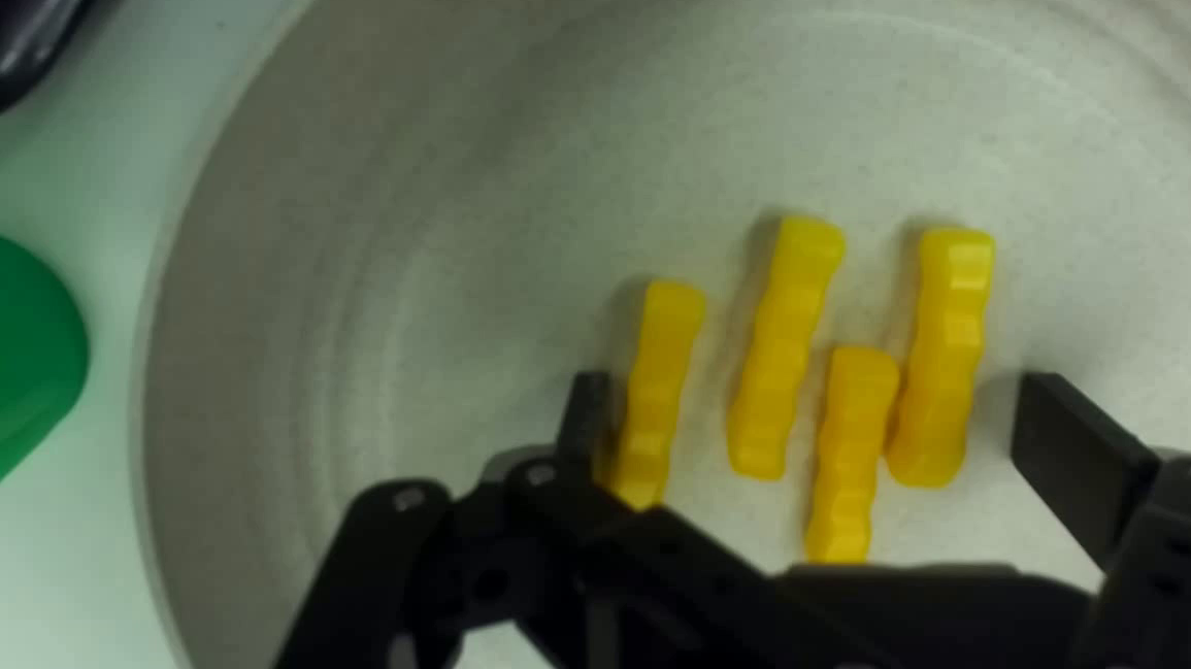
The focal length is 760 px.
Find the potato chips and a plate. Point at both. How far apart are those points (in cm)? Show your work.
Potato chips: pixel (786, 339), depth ≈ 15.4 cm
Plate: pixel (494, 133), depth ≈ 14.4 cm
Offset across the image ≈ 7.0 cm
Depth offset = 15.4 - 14.4 = 1.0 cm
Total distance = √(offset across the image² + depth offset²) = √(7.0² + 1.0²) = 7.1 cm
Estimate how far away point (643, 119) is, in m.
0.147
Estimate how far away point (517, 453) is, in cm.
13.4
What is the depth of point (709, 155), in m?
0.149
